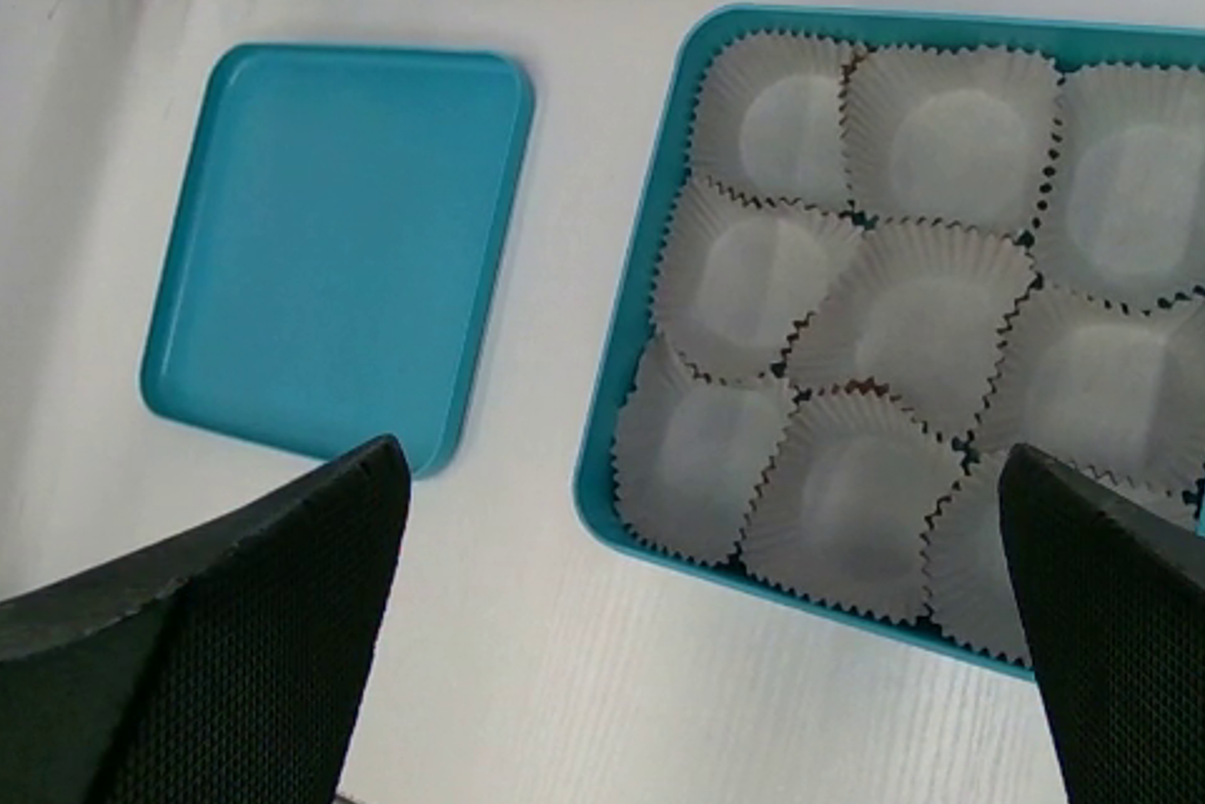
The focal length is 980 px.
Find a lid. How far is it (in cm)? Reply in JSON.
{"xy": [354, 171], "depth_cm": 44.7}
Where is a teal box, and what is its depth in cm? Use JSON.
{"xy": [1073, 43], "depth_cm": 29.4}
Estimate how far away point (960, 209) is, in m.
0.334
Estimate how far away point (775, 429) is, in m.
0.328
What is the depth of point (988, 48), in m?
0.308
